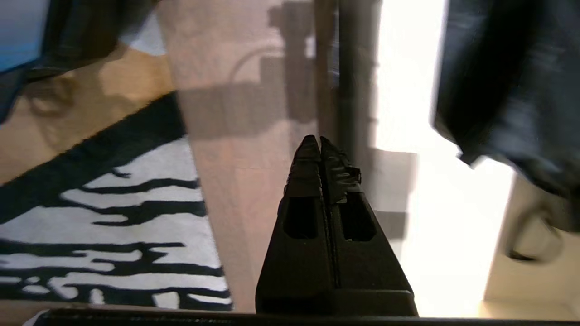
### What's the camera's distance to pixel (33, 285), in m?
Roughly 0.852m

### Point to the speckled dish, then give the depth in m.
There isn't a speckled dish in this view.

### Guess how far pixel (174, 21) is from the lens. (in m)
Roughly 0.510m

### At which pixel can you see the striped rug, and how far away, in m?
(113, 217), 0.705m

